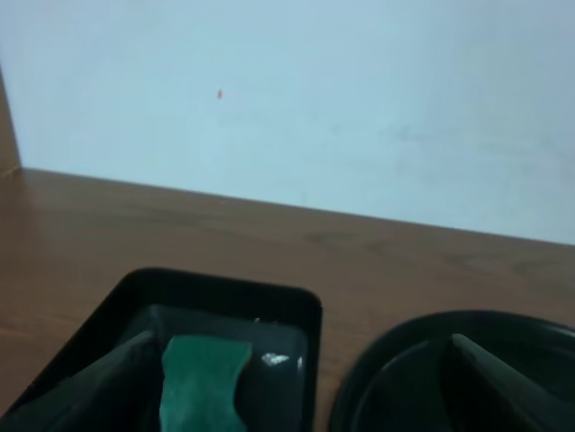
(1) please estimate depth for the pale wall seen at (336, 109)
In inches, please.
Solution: It's 21.8 in away.
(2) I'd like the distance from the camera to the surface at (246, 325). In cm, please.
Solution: I'd say 38.3 cm.
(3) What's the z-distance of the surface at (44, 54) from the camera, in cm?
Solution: The surface at (44, 54) sits about 58.0 cm away.
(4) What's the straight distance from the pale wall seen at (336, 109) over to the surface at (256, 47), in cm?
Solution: Straight line: 13.7 cm.
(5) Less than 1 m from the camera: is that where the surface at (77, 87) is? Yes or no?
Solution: Yes
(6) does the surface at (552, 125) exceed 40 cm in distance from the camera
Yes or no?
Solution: Yes
